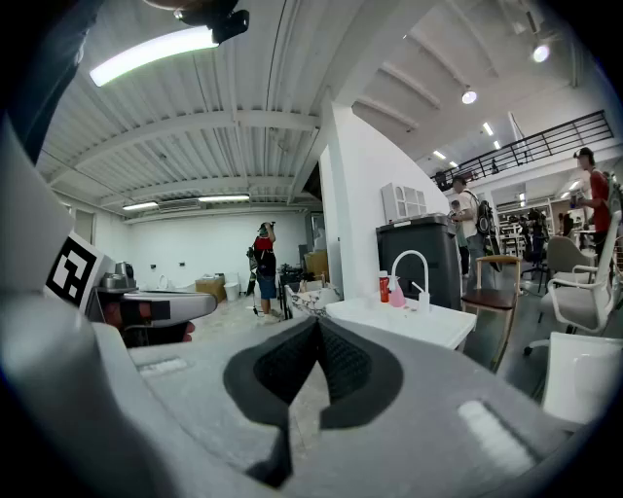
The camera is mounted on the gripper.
Q1. For this image, determine the depth of point [202, 247].
A1. Estimated at 3.86 m.

Q2. What's the length of the vector from point [196, 204] to the spray bottle at [397, 296]?
A2. Best guess: 4.69 m.

Q3. I'd like the distance from the camera to the spray bottle at [397, 296].
A3. Its depth is about 0.83 m.

Q4. distance camera point [340, 194]
A4. Maybe 1.21 m.

Q5. Am I right that point [354, 185] is closer to the camera than point [262, 131], or not?
A5. Yes

